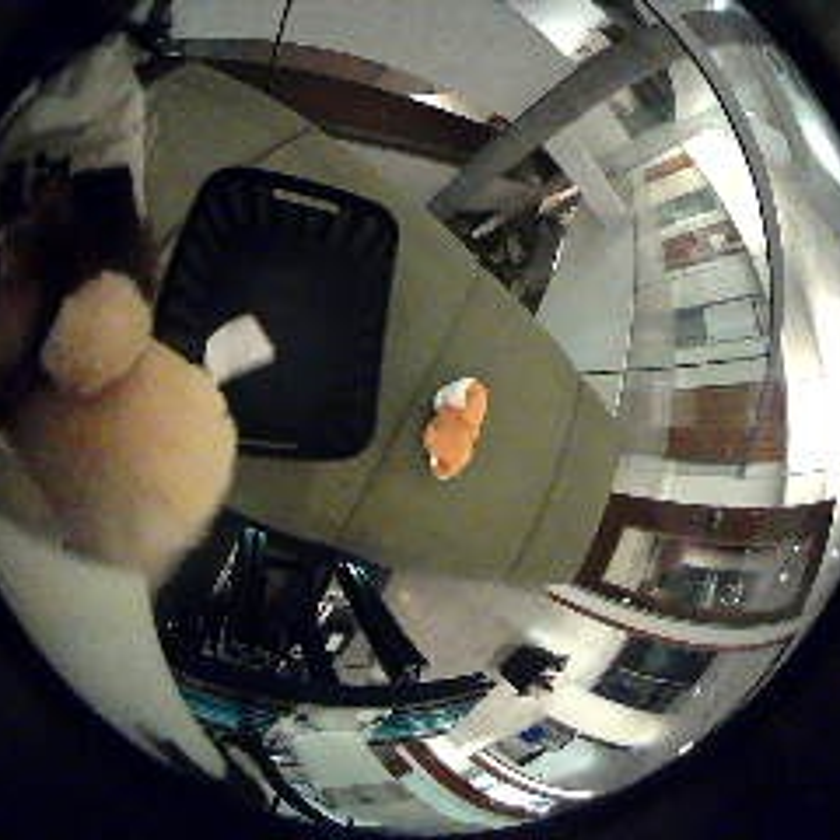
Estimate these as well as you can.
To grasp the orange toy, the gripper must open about 10cm.
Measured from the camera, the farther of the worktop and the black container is the worktop.
